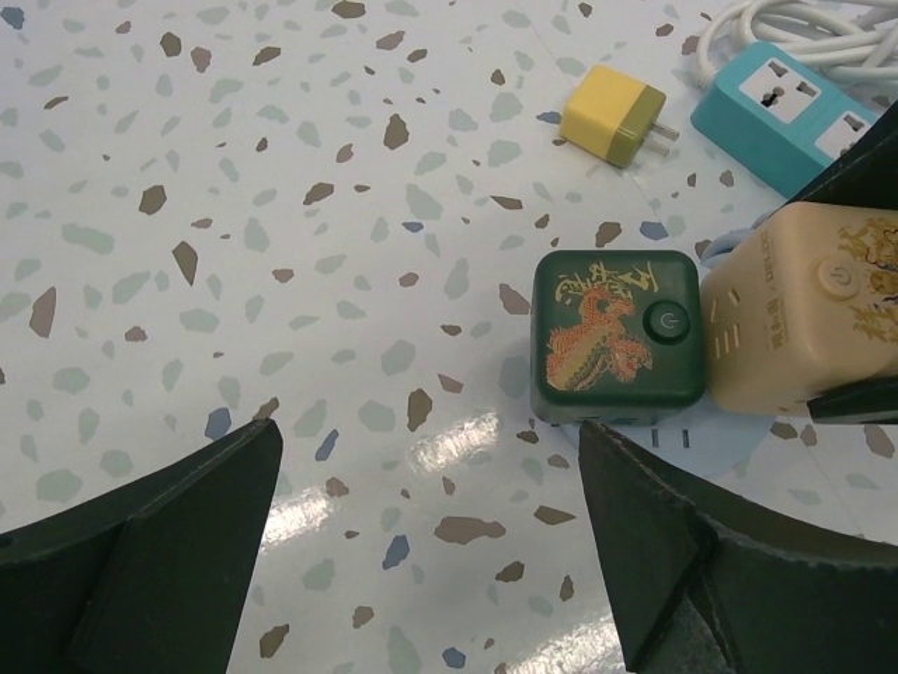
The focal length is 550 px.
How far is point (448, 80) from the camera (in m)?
0.330
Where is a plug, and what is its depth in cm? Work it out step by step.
Pixel: (612, 111)
Opposite edges: (602, 157), (642, 83)
Size in pixels = √((642 - 602)² + (157 - 83)²) = 84 px
True size ≈ 4.4 cm
Distance = focal length × true size / size in pixels = 550 × 4.4 / 84 = 28.8 cm
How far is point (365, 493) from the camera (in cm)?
25.0
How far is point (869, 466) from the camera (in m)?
0.258
